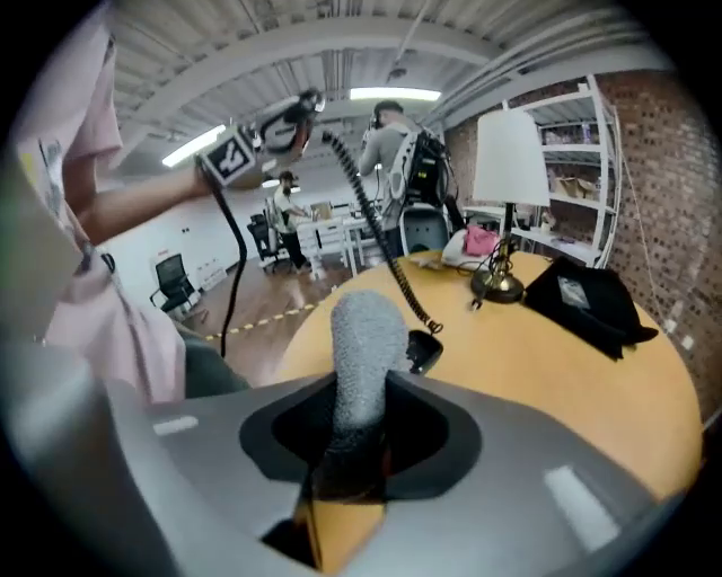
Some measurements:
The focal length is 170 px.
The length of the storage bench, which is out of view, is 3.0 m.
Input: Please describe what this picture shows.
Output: The picture shows a fisheye view from a gripper over a round wooden table bearing a lamp and a black item, with several people, desks, chairs and a white shelving unit in a room with a brick wall.
Input: between the spot located at (364, 333) and the spot at (476, 303) which is further from camera
Tell me briefly.
Output: The spot at (476, 303), I'd say.
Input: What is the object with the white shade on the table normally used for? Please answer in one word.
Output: Lighting
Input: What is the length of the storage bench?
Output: 3.0 m
Input: How much extra depth does the spot at (476, 302) have over the spot at (445, 366)? Use cm. Round it. Tell me briefly.
Output: By about 8 centimeters.
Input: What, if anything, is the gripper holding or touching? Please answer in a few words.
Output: A grey, fuzzy-textured object
Input: Based on this photo, what's the distance between the spot at (445, 366) and the spot located at (364, 333)? Use cm. Round it. Tell me briefly.
Output: roughly 19 centimeters
